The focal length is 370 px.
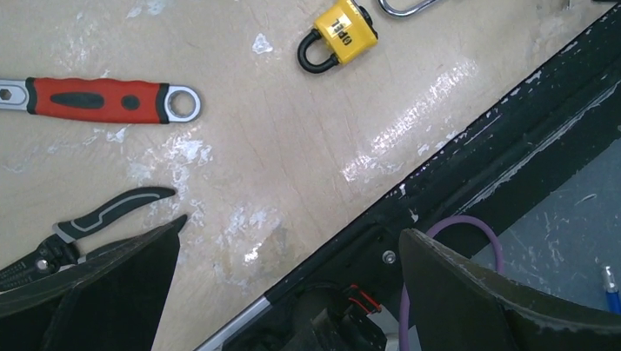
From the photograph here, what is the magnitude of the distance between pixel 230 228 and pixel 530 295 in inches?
11.50

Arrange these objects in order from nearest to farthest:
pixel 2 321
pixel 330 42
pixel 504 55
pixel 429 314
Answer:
1. pixel 2 321
2. pixel 429 314
3. pixel 330 42
4. pixel 504 55

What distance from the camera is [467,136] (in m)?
0.362

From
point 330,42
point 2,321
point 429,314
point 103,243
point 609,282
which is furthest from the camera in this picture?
point 609,282

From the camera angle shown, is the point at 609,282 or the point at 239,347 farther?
the point at 609,282

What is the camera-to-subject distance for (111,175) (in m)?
0.324

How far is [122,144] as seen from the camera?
1.052 ft

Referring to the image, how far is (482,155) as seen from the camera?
367 millimetres

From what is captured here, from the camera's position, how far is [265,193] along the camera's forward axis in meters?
0.347

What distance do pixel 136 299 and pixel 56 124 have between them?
0.881 ft

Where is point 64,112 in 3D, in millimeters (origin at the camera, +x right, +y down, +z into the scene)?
(-198, -51, 297)

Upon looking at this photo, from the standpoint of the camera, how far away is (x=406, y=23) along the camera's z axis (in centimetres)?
33.8

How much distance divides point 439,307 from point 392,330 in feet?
1.015

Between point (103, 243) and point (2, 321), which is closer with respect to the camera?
point (2, 321)

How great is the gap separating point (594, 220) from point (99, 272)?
0.466 metres

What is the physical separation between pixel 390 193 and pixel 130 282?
0.287 meters

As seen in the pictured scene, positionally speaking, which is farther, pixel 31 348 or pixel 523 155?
pixel 523 155

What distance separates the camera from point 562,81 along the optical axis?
366 mm

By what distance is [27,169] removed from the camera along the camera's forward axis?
31.3cm

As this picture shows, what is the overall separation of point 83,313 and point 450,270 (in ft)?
0.298

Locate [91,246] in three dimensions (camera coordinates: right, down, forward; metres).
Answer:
(-0.195, 0.063, 0.330)

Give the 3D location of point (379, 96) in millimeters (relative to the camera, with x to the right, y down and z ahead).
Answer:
(64, -73, 346)

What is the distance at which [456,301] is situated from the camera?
9.5cm
